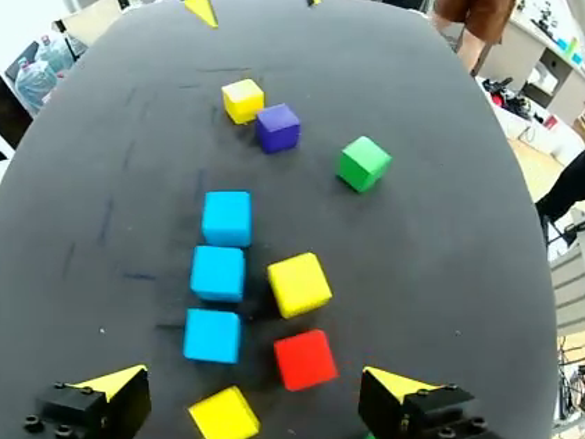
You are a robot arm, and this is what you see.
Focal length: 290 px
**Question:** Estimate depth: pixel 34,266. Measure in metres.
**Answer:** around 0.197m

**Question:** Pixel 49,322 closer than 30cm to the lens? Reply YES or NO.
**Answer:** YES

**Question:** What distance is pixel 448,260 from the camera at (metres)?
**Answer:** around 0.228m

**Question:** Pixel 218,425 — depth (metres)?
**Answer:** around 0.135m

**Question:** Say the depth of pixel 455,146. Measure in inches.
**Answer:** around 11.6in

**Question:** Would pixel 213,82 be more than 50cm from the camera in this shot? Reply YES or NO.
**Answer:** NO

